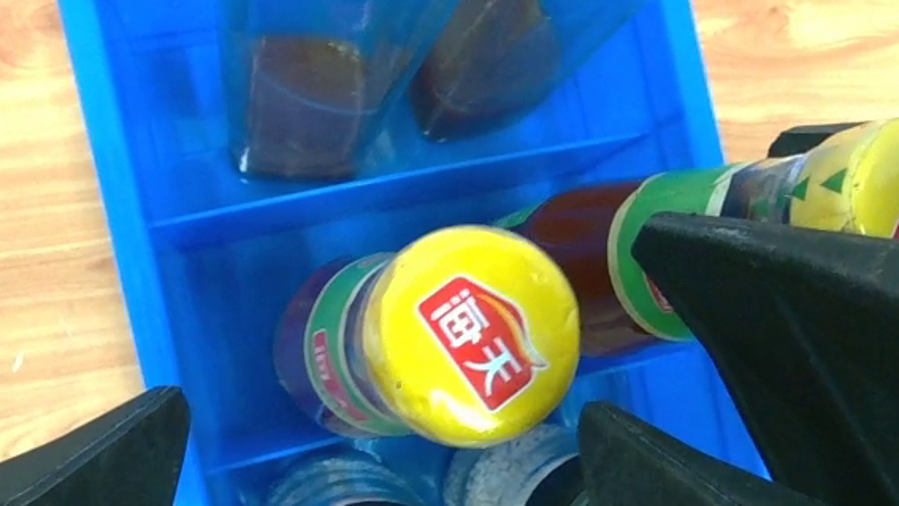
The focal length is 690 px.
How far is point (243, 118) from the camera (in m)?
0.229
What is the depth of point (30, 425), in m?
0.271
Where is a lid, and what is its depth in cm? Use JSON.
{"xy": [471, 332], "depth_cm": 9.7}
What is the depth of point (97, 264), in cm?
27.7
